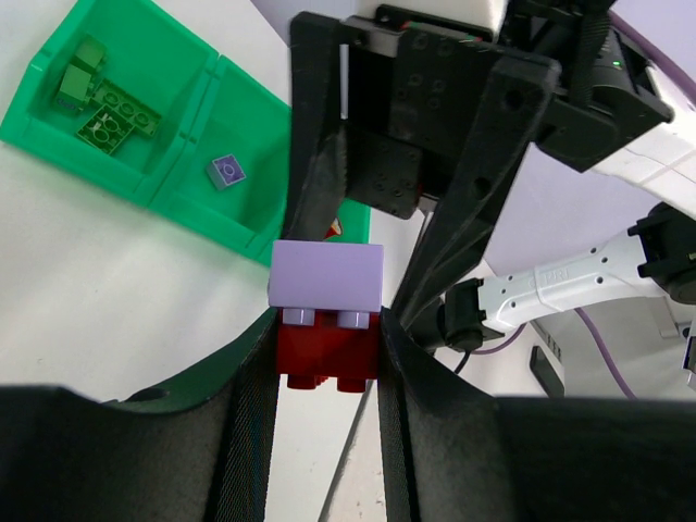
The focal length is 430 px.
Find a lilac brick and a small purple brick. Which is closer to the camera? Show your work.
Lilac brick: pixel (315, 276), depth ≈ 11.7 cm
Small purple brick: pixel (225, 173), depth ≈ 47.5 cm
Compare the depths: 11.7 < 47.5
Closer: lilac brick
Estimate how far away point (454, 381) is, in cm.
8.5
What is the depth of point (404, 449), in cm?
7.1
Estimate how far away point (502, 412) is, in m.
0.036
